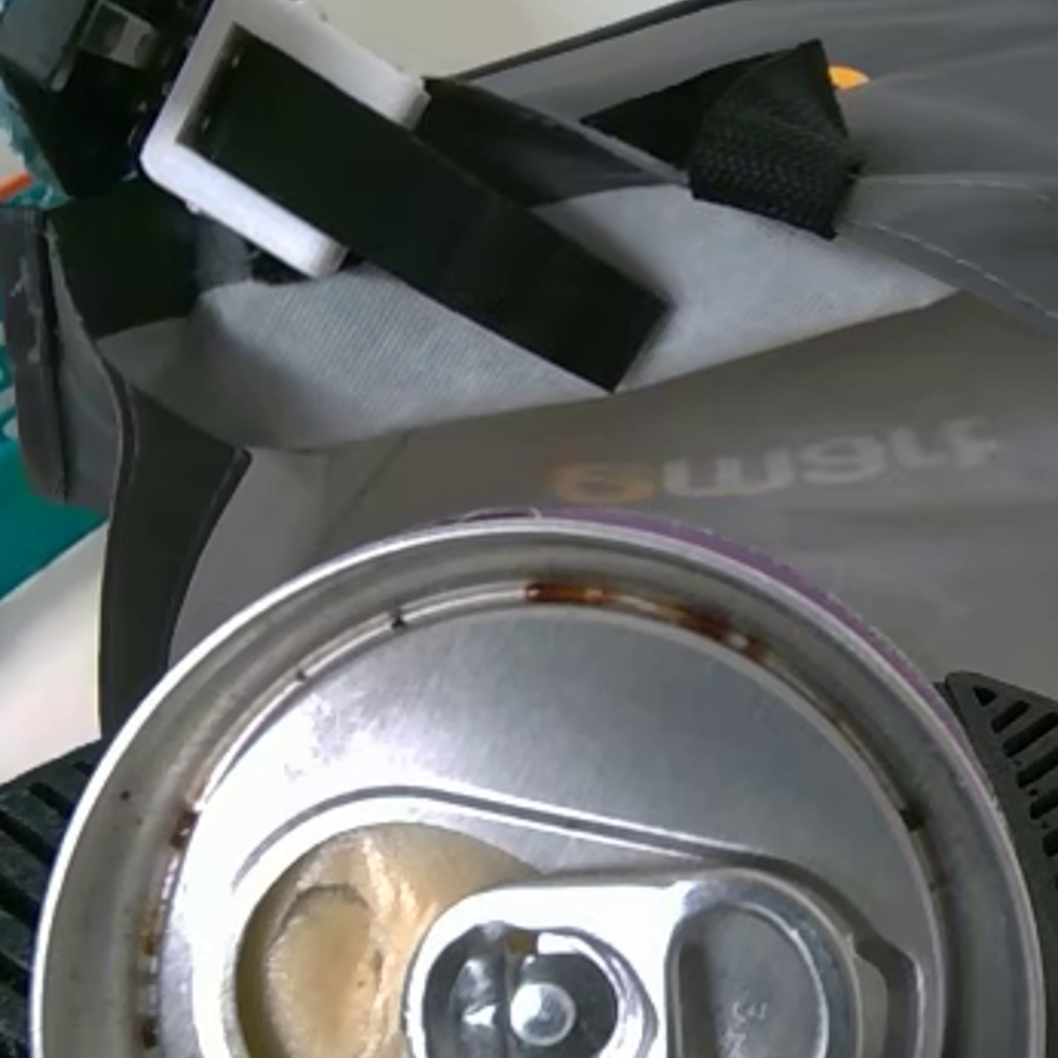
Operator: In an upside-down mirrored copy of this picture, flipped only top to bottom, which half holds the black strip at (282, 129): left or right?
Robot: Left.
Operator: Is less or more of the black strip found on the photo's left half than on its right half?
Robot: More.
